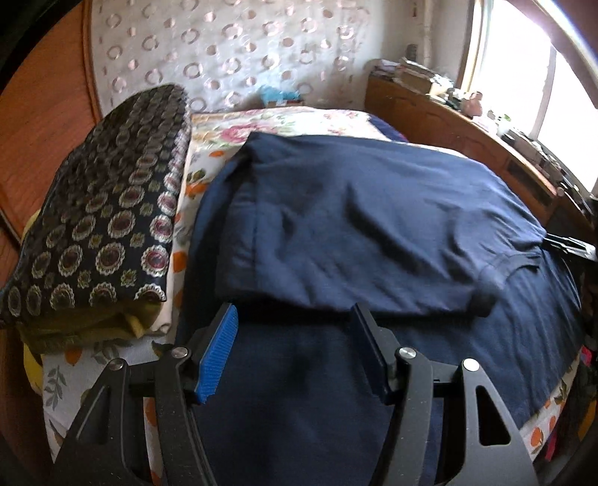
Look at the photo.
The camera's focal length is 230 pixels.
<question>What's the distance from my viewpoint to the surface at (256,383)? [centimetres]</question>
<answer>~10.6 cm</answer>
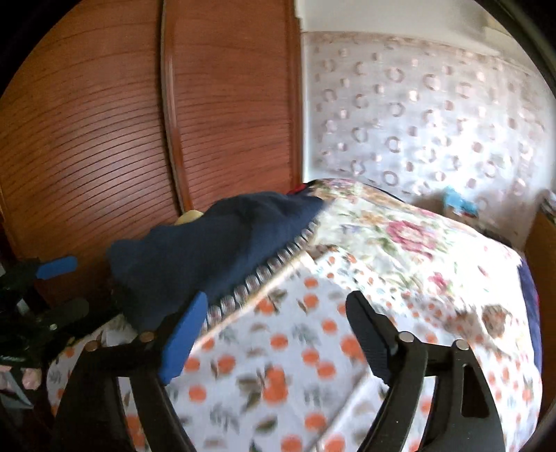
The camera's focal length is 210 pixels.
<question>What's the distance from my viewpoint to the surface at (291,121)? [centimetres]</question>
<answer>~102.4 cm</answer>
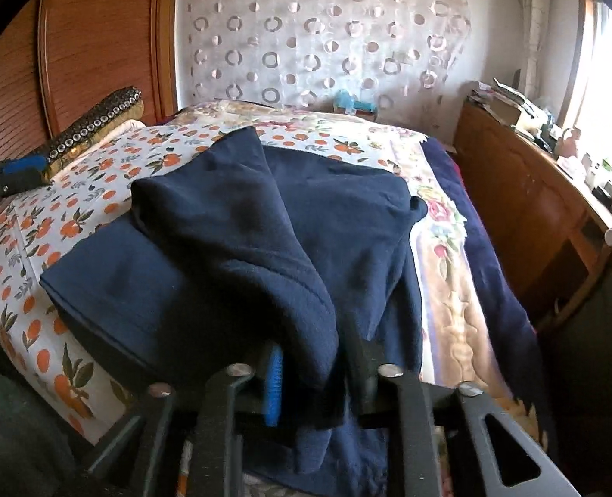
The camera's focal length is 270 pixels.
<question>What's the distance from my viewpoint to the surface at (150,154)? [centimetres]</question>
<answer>~39.5 cm</answer>
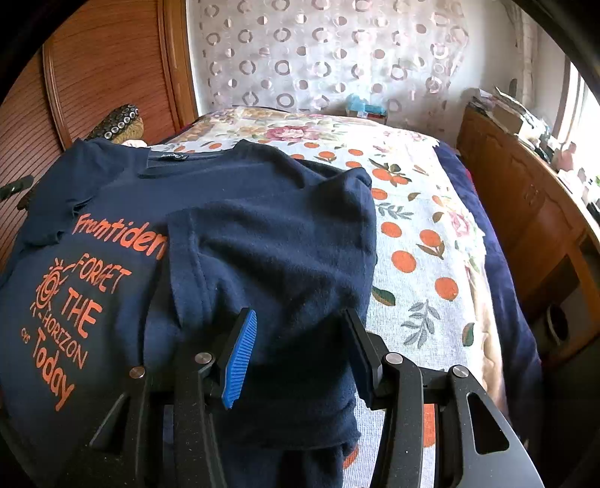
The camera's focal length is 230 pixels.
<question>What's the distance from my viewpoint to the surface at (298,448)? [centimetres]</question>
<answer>~7.5 cm</answer>
